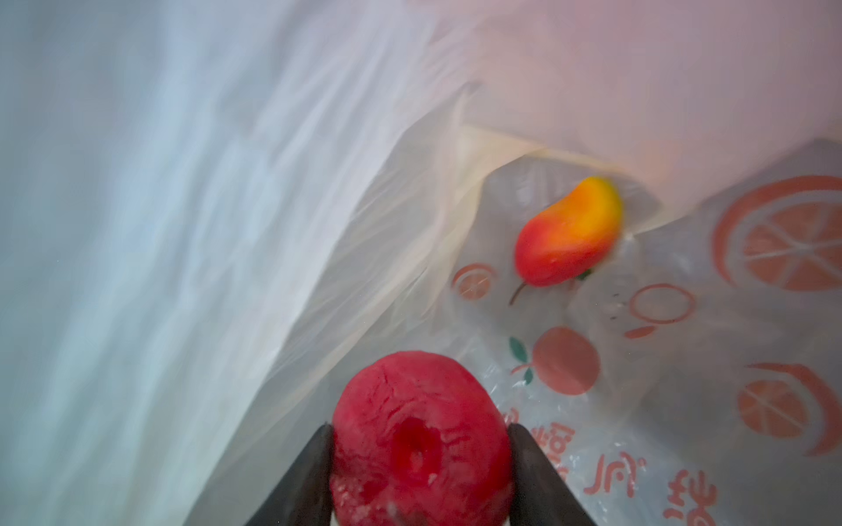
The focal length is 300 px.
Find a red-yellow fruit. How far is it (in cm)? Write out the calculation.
Position in the image: (569, 232)
Endpoints: (546, 209), (591, 268)
Span in pixels = √((591 - 546)² + (268 - 209)²) = 74 px
True span ≈ 5.8 cm
Distance = focal length × true span / span in pixels = 300 × 5.8 / 74 = 23.5 cm
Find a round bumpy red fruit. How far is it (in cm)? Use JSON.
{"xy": [419, 437], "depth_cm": 7.9}
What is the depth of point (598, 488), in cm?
18.5
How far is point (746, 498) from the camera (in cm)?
15.9
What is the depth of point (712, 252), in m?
0.213
